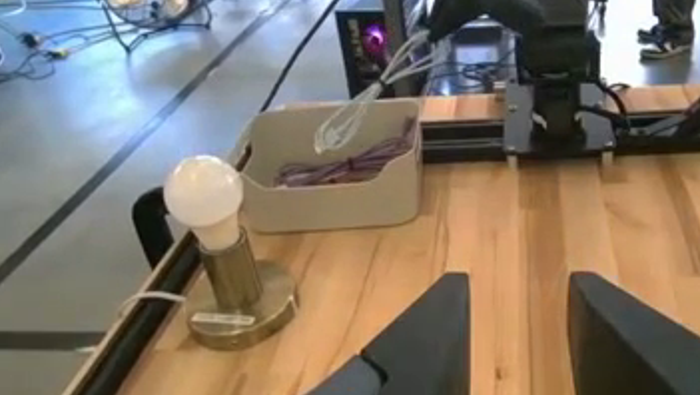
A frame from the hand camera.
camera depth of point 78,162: 10.0 feet
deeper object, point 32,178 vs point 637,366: Point 32,178
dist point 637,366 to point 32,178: 10.5 feet
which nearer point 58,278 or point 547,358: Point 547,358
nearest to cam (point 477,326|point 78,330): Point 477,326
